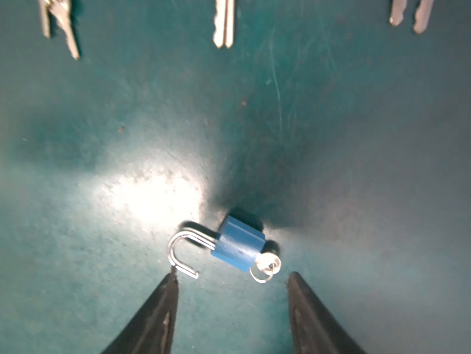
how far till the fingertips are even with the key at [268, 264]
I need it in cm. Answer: 2.6
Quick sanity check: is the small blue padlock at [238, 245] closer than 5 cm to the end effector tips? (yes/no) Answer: Yes
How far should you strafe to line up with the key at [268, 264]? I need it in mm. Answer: right 24
